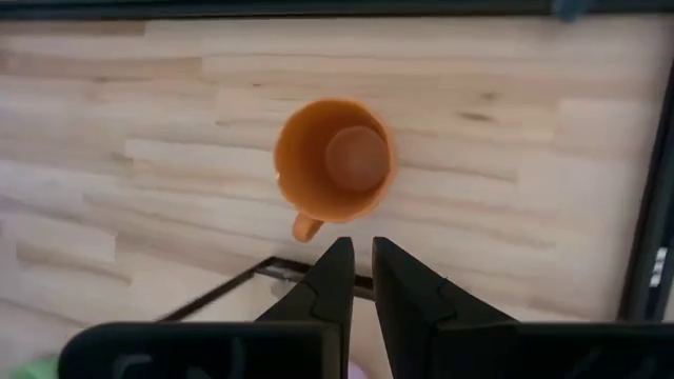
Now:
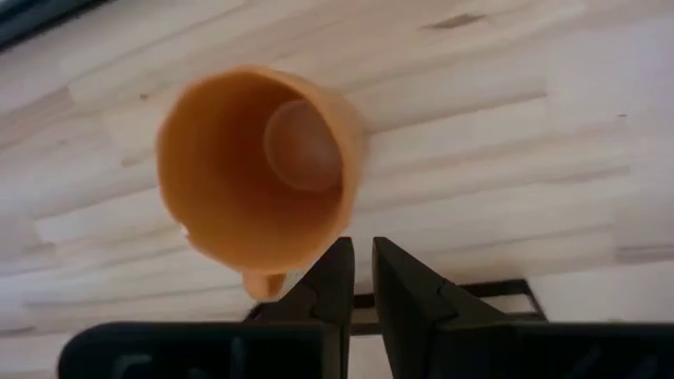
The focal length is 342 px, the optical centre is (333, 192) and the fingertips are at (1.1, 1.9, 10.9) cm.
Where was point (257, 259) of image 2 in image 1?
[309, 208]
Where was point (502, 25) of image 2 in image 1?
[503, 129]
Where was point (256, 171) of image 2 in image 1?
[318, 161]
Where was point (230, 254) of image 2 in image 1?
[296, 198]
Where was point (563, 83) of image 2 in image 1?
[527, 178]
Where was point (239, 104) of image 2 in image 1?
[334, 117]
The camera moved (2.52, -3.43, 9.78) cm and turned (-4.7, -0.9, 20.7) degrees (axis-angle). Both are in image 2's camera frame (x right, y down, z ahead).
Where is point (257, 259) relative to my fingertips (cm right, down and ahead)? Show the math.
Match in image 1: (309, 208)
Lens distortion: small
With the camera's turn undone = (309, 208) rotated by (4.7, 0.9, -20.7) degrees = (316, 187)
Disparity in y = 187 − 259 = -72 px
Pixels from centre = 187 − 192 = -5 px
Depth = (focal length × move down − pixels from centre × move ahead) / disparity = (342 × (-3.43) − (-5) × 9.78) / (-72) = (-1173.06 − (-48.9)) / (-72) = -1124.16 / (-72) = 15.6 cm
Right of the camera = (x − centre x) × depth / focal length = (257 − 333) × 15.6 / 342 = -3.5 cm
Down from the camera = (y − centre y) × depth / focal length = (259 − 192) × 15.6 / 342 = 3.1 cm
From the fingertips = (right, down, depth) − fingertips = (-3.5, 3.1, 15.6) − (1.1, 1.9, 10.9) = (-4.6, 1.2, 4.7) cm
Is that point where the fingertips would close? no
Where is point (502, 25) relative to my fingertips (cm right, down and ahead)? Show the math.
Match in image 1: (503, 129)
Lens distortion: small
With the camera's turn undone = (503, 129) rotated by (4.7, 0.9, -20.7) degrees = (475, 40)
Disparity in x = 475 − 502 = -27 px
Pixels from centre = 475 − 333 = 142 px
Depth = (focal length × move right − pixels from centre × move ahead) / disparity = (342 × 2.52 − 142 × 9.78) / (-27) = (861.84 − 1388.76) / (-27) = -526.92 / (-27) = 19.5 cm
Right of the camera ≈ 9.8 cm
Down from the camera ≈ -9.7 cm
From the fingertips = (right, down, depth) − fingertips = (9.8, -9.7, 19.5) − (1.1, 1.9, 10.9) = (8.7, -11.6, 8.6) cm
Is that point where the fingertips would close? no
